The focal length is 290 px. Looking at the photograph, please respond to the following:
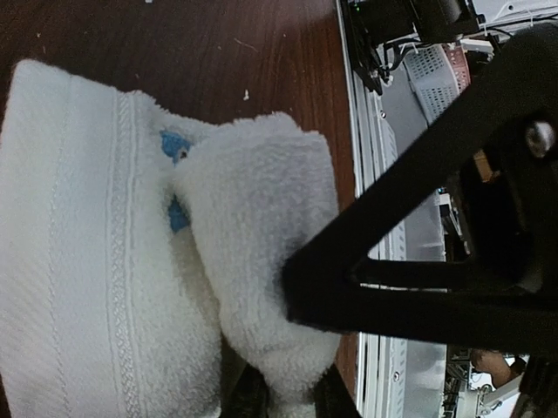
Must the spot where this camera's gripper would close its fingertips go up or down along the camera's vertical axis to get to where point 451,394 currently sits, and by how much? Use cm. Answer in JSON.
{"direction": "down", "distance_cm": 49.0}

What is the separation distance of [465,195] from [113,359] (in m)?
0.130

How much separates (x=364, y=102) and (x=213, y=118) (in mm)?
215

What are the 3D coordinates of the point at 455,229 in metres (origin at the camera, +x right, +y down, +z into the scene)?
(0.473, 0.033, 0.730)

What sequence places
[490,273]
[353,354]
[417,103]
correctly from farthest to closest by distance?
[417,103]
[353,354]
[490,273]

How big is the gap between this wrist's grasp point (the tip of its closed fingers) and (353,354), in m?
0.110

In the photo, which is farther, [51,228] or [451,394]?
[451,394]

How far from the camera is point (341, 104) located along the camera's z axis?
0.742 ft

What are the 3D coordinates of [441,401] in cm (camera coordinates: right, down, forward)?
(37.1, 44.1, 54.0)

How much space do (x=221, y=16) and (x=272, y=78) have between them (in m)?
0.045

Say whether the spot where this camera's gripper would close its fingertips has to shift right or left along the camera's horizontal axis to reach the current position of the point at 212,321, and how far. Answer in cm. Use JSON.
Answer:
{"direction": "left", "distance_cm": 2.5}

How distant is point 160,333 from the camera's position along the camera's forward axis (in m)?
0.074

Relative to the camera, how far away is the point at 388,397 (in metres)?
0.227

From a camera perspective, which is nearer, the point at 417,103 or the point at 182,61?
the point at 182,61

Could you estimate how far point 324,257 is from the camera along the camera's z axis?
0.207ft

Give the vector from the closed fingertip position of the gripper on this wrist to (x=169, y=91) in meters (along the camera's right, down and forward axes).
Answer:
(-0.044, -0.099, 0.003)

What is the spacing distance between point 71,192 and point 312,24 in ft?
0.758

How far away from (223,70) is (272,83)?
0.037 metres

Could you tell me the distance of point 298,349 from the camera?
73mm

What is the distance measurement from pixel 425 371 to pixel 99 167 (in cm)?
47.1

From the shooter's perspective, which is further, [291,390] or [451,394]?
[451,394]

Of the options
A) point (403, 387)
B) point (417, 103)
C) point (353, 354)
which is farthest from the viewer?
point (417, 103)

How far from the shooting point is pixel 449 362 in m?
0.737

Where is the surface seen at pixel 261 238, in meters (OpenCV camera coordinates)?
(-0.006, 0.005, 0.070)

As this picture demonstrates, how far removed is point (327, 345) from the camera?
0.250ft

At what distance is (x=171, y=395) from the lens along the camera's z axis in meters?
0.073

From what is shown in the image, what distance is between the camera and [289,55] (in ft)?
0.560
